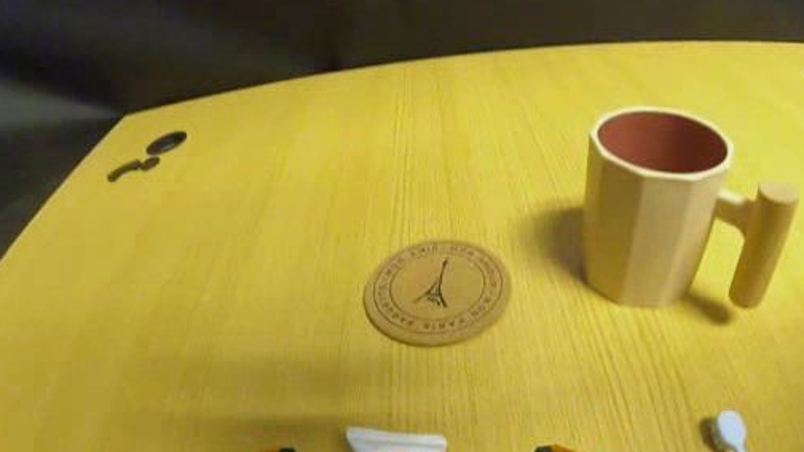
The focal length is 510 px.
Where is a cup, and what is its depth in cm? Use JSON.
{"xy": [661, 154], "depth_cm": 27.0}
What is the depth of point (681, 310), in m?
0.27
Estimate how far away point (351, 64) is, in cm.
60.0
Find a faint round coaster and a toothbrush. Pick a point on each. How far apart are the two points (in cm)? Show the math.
Faint round coaster: pixel (434, 297), depth ≈ 30.6 cm
Toothbrush: pixel (731, 430), depth ≈ 19.6 cm
Offset across the image ≈ 15.4 cm
Depth offset = 30.6 - 19.6 = 11.0 cm
Distance = sqrt(offset across the image^2 + depth offset^2) = sqrt(15.4^2 + 11.0^2) = 18.9 cm
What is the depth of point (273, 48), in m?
0.57
